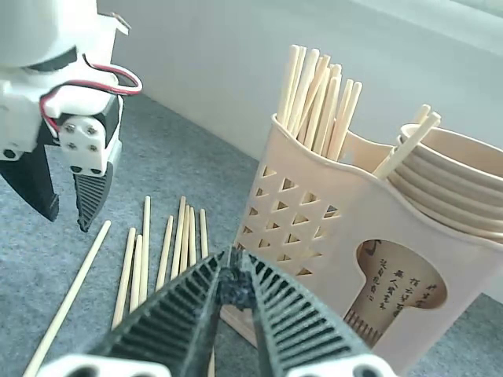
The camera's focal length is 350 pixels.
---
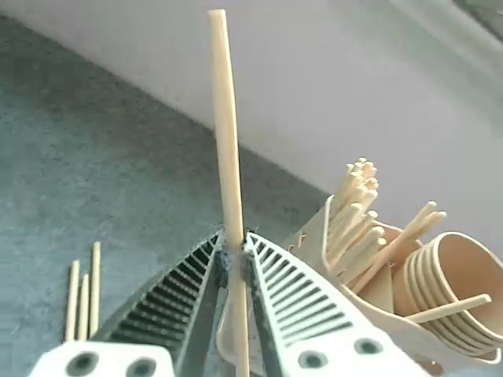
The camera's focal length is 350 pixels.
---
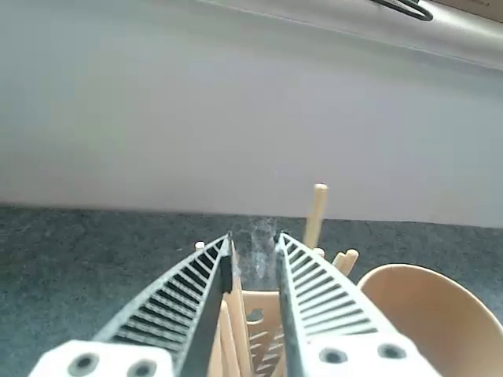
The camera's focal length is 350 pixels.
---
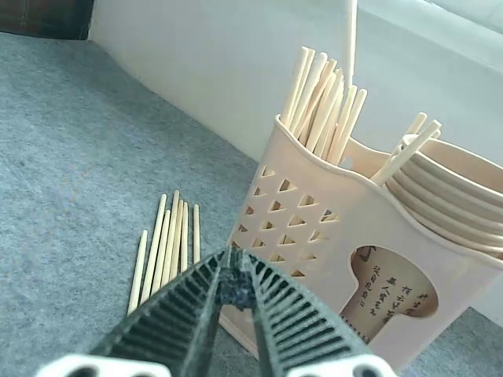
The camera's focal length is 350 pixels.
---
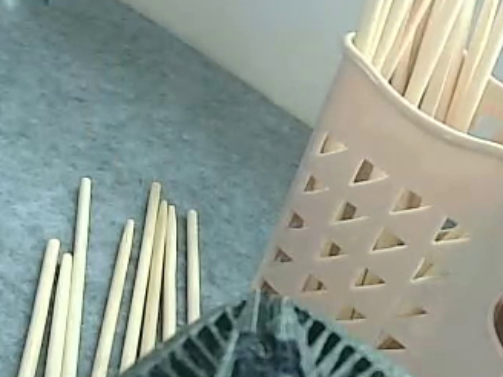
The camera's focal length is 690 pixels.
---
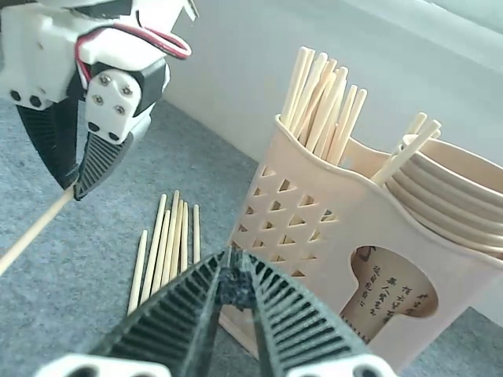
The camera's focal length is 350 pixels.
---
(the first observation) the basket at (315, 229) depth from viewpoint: 0.208 m
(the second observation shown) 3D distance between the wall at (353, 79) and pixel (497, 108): 0.160 m
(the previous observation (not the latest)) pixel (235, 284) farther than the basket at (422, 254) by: 0.144 m
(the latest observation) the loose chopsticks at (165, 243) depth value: 0.315 m
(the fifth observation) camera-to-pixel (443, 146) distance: 0.188 m
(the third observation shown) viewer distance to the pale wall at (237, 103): 0.347 m
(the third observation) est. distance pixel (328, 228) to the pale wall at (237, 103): 0.217 m
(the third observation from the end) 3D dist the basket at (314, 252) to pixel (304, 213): 0.024 m
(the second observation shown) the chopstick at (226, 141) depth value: 0.110 m
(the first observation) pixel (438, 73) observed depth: 0.395 m
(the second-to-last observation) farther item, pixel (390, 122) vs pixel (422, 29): pixel (422, 29)
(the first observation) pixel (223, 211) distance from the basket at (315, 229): 0.200 m
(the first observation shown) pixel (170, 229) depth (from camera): 0.335 m
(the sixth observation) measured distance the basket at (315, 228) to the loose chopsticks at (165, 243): 0.160 m
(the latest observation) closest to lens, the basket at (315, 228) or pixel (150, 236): the basket at (315, 228)
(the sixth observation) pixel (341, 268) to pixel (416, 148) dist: 0.079 m
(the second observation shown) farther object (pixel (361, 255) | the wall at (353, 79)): the wall at (353, 79)
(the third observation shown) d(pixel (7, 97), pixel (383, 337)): 0.353 m
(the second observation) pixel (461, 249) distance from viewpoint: 0.256 m
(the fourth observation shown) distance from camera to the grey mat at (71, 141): 0.393 m
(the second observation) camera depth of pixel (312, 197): 0.511 m
